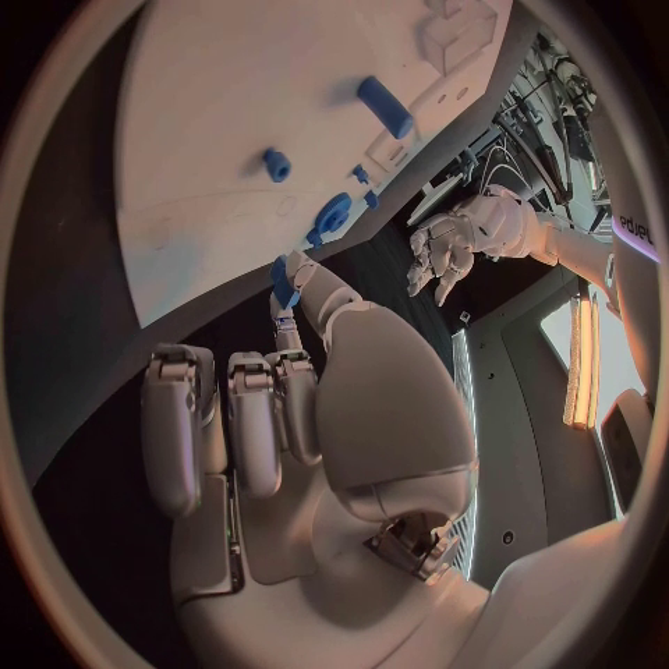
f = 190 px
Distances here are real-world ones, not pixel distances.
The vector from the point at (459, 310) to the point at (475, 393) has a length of 1.19 metres.
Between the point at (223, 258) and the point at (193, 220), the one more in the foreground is the point at (193, 220).
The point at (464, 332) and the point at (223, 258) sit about 3.19 metres from each other.
